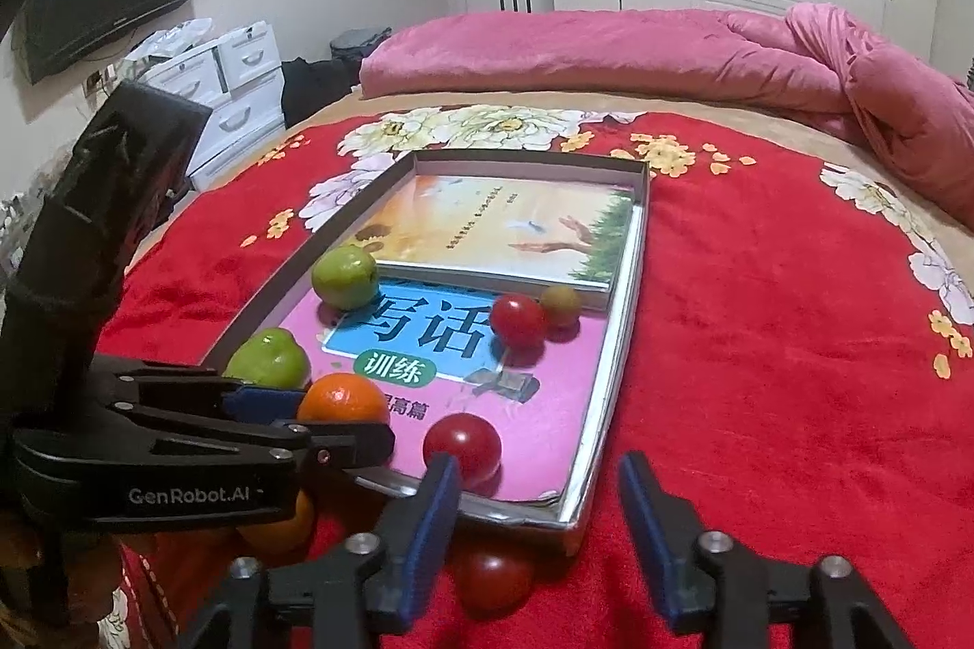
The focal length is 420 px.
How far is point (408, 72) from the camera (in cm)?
64.1
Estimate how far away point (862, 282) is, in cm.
23.3
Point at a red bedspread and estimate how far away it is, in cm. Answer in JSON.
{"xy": [819, 383], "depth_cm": 19.2}
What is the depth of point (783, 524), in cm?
14.7
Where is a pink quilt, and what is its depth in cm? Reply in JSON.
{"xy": [811, 65], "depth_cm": 47.4}
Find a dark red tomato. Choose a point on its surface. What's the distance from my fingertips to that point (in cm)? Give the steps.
Where the fingertips would meet: at (546, 469), depth ≈ 12.9 cm
Dark red tomato: at (462, 435), depth ≈ 15.7 cm
Ahead = object depth - fingertip depth = 15.7 - 12.9 = 2.8 cm
Right of the fingertips ≈ -3.2 cm
Down from the fingertips ≈ -0.5 cm
Distance = sqrt(ahead^2 + right^2 + down^2) = sqrt(2.8^2 + (-3.2)^2 + (-0.5)^2) = 4.3 cm
